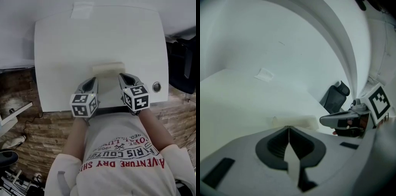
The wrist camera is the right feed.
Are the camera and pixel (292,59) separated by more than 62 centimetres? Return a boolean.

False

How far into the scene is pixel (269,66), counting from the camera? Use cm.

36.0

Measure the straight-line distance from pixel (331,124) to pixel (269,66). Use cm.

47.7

